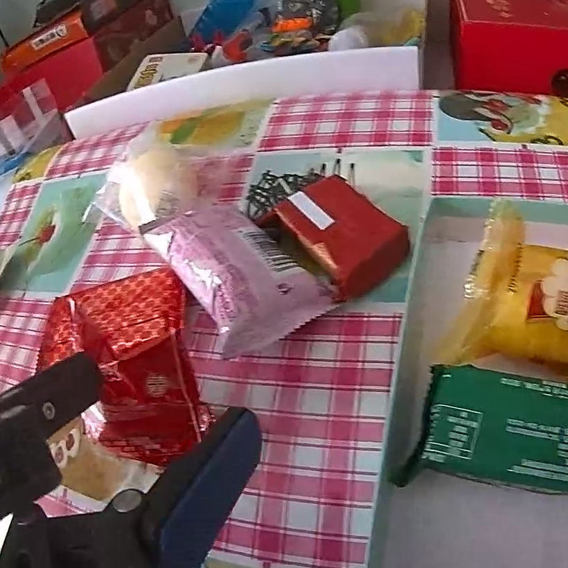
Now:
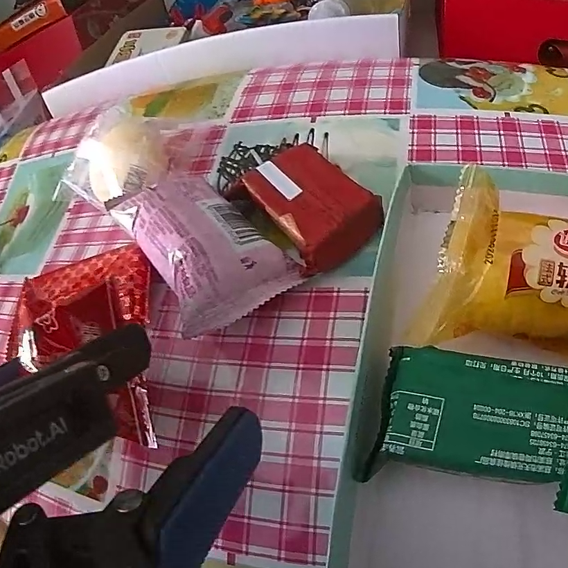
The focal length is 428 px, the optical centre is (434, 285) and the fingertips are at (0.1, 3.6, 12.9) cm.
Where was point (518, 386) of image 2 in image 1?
[549, 402]
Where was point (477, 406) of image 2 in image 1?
[511, 420]
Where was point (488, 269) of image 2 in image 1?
[511, 297]
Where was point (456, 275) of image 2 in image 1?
[482, 301]
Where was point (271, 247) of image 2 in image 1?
[306, 274]
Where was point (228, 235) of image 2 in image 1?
[265, 262]
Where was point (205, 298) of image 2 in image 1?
[244, 322]
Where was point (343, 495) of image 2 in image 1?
[379, 505]
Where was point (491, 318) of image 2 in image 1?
[510, 342]
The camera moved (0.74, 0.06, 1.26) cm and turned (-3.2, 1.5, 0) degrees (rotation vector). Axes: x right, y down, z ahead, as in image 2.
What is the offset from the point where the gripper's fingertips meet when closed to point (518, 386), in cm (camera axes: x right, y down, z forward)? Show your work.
Match in image 1: (549, 402)
Lens distortion: too large to triangulate
Depth ≈ 13.7 cm
Right of the camera = (x − centre x) × depth ÷ focal length = (518 − 434) × 13.7 ÷ 428 = 2.7 cm
Down from the camera = (y − centre y) × depth ÷ focal length = (386 − 285) × 13.7 ÷ 428 = 3.2 cm
Offset = (right, down, depth) − fingertips = (2.7, 3.2, 13.7) − (0.1, 3.6, 12.9) = (2.6, -0.4, 0.8) cm
Between the fingers? maybe
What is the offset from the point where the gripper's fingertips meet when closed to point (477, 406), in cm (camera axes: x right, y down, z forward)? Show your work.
Match in image 1: (511, 420)
Lens distortion: too large to triangulate
Depth ≈ 13.3 cm
Right of the camera ≈ 1.4 cm
Down from the camera ≈ 3.9 cm
Offset = (right, down, depth) − fingertips = (1.4, 3.9, 13.3) − (0.1, 3.6, 12.9) = (1.3, 0.3, 0.4) cm
Between the fingers? yes
